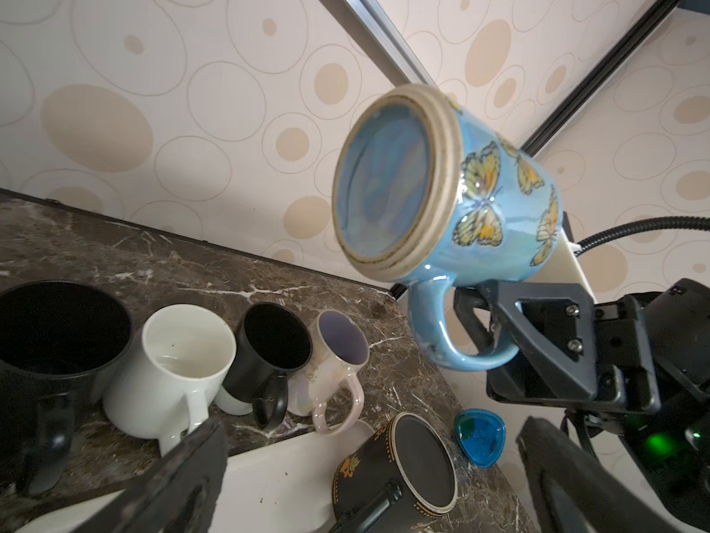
forward gap from the fingertips along the approach axis to the small black mug @ (271,351) (centimetres) ... 24.2
approach-axis distance from fingertips to the pearly mug @ (336,364) (centimetres) ... 21.1
the pearly mug @ (336,364) L/R of the jaws ... left
